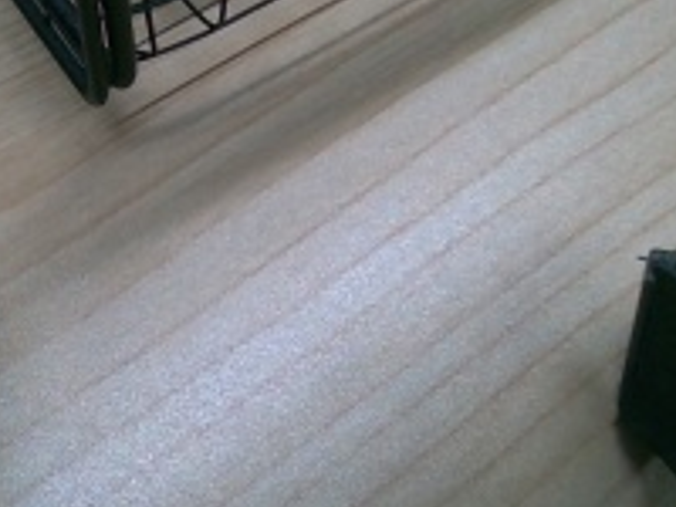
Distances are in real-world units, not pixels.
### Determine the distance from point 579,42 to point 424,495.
Around 0.082 metres.

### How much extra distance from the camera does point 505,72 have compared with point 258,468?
Around 0.035 metres.

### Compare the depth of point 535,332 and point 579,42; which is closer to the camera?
Point 535,332.

